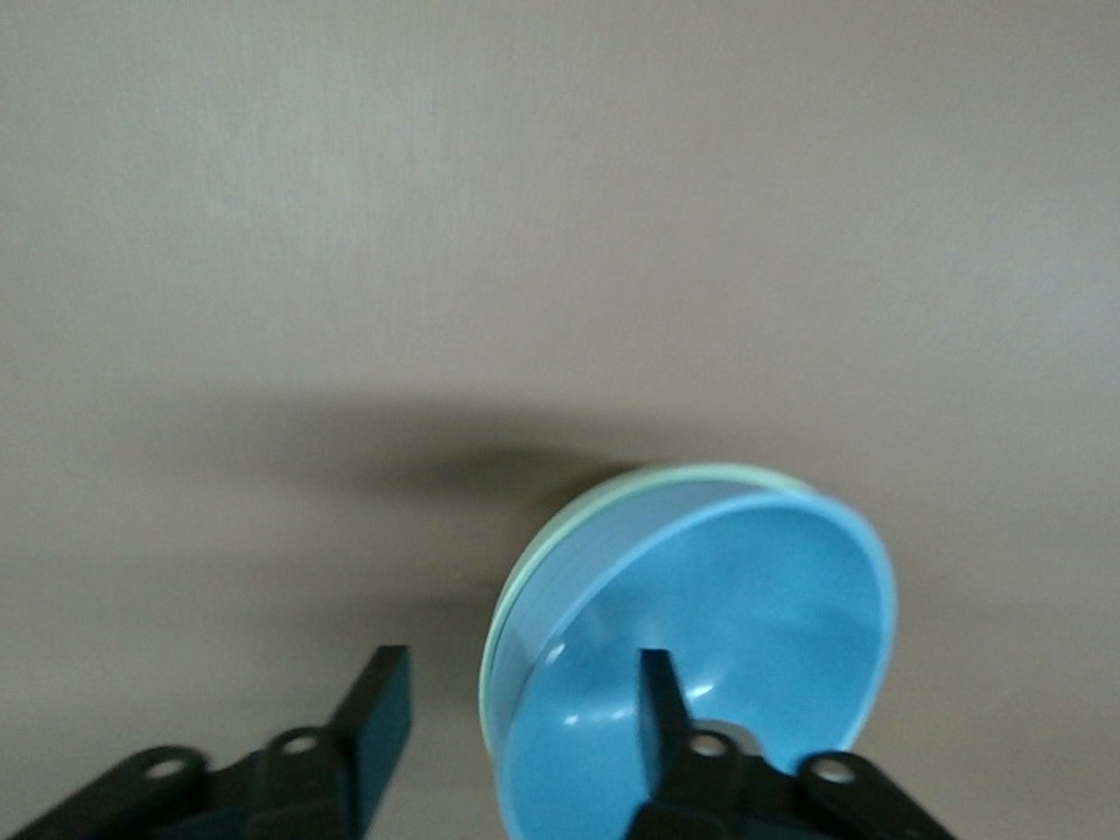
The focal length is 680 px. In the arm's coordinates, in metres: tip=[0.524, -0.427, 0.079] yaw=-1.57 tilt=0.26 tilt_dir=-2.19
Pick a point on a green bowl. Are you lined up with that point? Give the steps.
Green bowl: at (548, 536)
Where the gripper would land: (513, 649)
Gap right in the picture: about 0.017 m
Gap up in the picture: about 0.015 m
Picture right, in the arm's axes = (cos(yaw), sin(yaw)) = (cos(-1.57), sin(-1.57)) = (0.001, -1.000)
Picture up, in the arm's axes = (-sin(yaw), cos(yaw)) = (1.000, 0.001)
Move = gap right * picture right + gap up * picture up = 0.017 * (0.001, -1.000) + 0.015 * (1.000, 0.001) = (0.015, -0.017) m
New position = tip + move = (0.524, -0.427) + (0.015, -0.017) = (0.539, -0.444) m
Distance to move = sqrt(0.015^2 + (-0.017)^2) = 0.023 m
Lined up (within 0.02 m)? 0.023 >= 0.02, so no
